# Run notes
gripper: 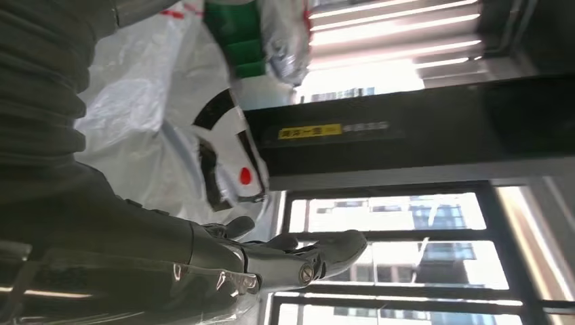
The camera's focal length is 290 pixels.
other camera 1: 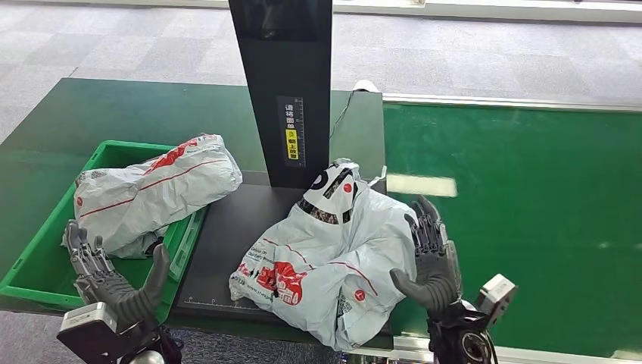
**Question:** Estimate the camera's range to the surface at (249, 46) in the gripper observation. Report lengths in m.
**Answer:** 0.59 metres, roughly.

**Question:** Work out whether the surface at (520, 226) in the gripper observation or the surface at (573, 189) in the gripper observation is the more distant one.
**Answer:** The surface at (520, 226) in the gripper observation.

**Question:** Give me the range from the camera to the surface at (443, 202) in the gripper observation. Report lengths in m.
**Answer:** 3.05 metres, roughly.

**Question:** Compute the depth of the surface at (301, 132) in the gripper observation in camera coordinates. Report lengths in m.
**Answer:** That's 0.43 metres.

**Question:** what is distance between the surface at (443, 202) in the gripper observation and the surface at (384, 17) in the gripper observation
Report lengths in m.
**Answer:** Around 2.56 metres, point to point.

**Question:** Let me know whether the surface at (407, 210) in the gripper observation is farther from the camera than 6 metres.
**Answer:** No.

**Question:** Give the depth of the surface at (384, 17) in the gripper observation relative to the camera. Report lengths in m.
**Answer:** The camera is 3.91 metres from the surface at (384, 17) in the gripper observation.

